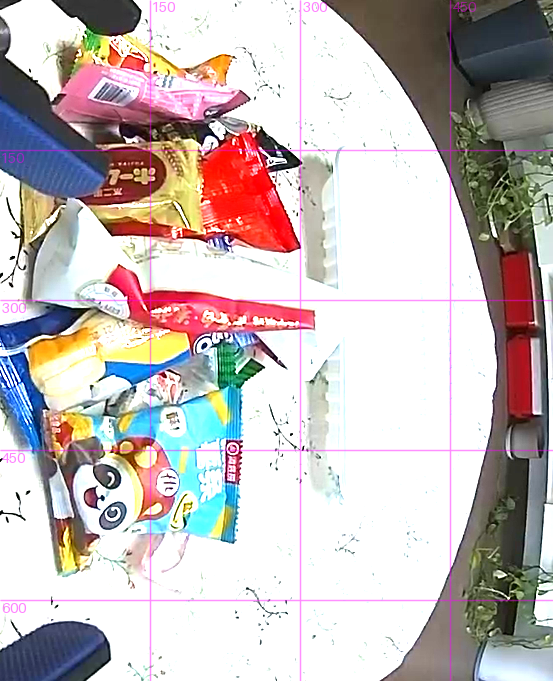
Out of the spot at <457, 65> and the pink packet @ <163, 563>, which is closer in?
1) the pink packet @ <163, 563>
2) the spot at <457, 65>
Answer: 1
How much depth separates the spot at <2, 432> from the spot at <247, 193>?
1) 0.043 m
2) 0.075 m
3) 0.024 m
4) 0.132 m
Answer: 2
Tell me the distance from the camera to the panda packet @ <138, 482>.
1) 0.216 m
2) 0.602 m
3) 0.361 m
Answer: 1
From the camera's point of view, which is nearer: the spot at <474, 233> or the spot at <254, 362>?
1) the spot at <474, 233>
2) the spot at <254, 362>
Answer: 2
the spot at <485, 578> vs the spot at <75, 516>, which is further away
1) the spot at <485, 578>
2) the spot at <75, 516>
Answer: 1
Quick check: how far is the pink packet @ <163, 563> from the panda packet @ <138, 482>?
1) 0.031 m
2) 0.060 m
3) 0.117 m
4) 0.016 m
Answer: 2
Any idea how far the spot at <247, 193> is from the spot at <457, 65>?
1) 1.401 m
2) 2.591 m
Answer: 2
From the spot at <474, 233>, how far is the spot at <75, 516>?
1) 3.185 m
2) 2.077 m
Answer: 2
